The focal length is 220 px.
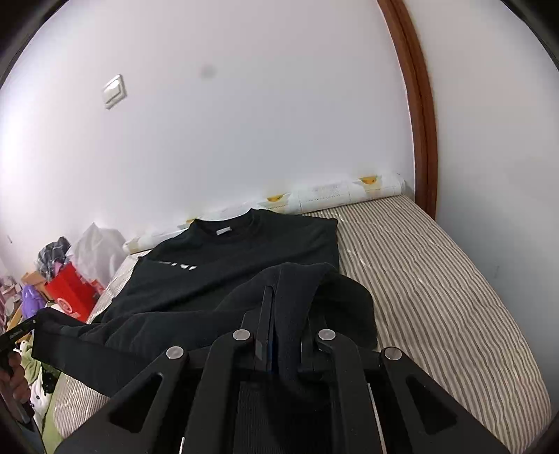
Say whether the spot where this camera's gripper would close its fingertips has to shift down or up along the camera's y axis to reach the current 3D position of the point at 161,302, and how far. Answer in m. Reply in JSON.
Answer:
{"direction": "down", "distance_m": 0.100}

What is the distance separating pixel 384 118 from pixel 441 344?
22.39 inches

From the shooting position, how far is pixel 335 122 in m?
0.505

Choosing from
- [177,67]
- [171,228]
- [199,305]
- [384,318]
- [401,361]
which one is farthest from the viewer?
[171,228]

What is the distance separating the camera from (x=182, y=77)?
40.9 centimetres

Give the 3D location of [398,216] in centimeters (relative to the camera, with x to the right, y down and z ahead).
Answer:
(26.8, -3.9, 44.8)

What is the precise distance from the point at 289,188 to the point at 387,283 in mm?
380

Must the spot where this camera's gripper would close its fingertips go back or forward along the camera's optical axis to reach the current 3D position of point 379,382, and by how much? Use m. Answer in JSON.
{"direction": "back", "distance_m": 0.074}

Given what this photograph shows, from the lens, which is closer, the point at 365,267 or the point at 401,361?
the point at 401,361

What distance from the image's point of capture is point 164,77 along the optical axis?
0.399 metres

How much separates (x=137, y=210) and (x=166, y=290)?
1.238 ft

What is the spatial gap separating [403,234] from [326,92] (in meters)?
0.399

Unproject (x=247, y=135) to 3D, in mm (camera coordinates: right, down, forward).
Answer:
(-96, -255, 513)

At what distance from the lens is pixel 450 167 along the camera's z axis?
0.426 meters

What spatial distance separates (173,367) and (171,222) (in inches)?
25.90

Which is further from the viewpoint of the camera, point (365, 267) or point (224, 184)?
point (224, 184)

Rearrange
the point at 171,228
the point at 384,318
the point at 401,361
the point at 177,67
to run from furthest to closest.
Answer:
1. the point at 171,228
2. the point at 177,67
3. the point at 384,318
4. the point at 401,361

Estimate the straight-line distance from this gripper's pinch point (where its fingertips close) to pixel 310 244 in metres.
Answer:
0.279

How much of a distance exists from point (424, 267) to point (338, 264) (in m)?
0.156

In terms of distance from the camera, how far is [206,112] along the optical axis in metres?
0.470

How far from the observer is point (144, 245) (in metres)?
0.597

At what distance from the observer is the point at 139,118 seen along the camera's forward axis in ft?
1.468

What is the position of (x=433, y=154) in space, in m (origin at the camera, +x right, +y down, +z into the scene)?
(0.430, -0.225, 0.472)

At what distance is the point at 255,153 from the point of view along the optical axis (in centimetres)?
53.8

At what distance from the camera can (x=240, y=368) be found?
62 millimetres

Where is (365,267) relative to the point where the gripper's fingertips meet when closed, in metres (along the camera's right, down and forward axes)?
(0.139, 0.023, 0.218)

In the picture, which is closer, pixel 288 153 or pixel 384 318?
pixel 384 318
